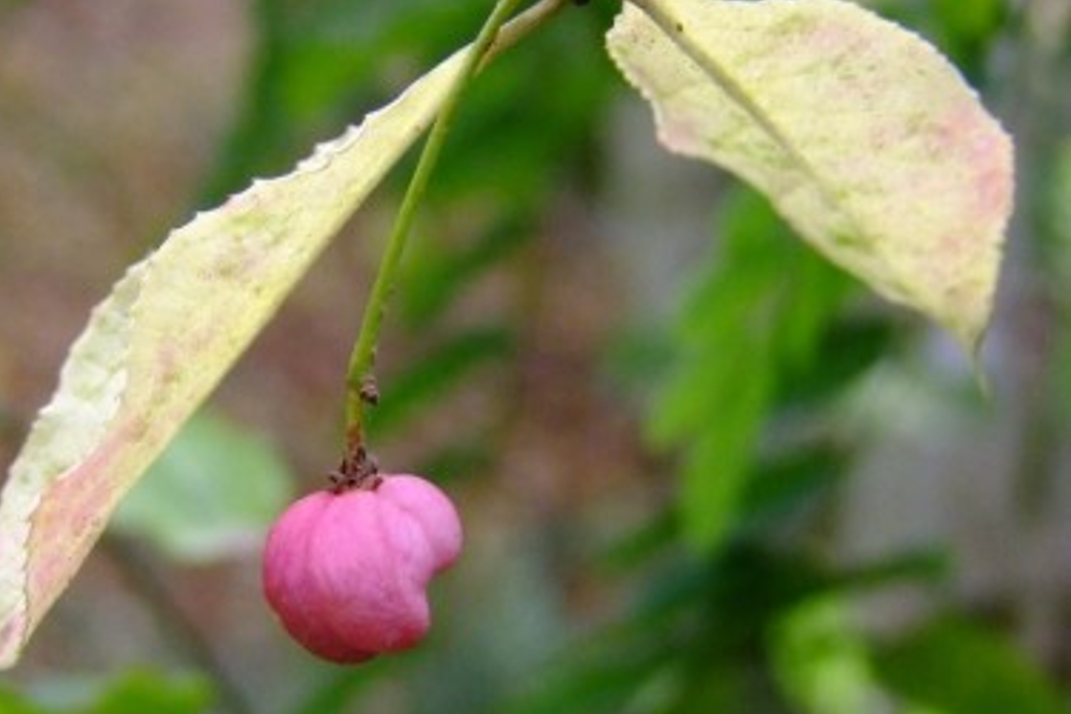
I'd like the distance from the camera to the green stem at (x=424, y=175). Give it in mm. Roughly 219 mm from the viewpoint.
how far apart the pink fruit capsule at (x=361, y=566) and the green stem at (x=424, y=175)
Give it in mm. Looks like 24 mm.
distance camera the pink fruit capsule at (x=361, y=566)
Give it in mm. 222 mm, roughly.
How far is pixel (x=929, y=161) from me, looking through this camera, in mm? 216 mm, roughly.
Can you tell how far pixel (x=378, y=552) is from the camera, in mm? Pixel (x=378, y=552) sits about 223 mm away.
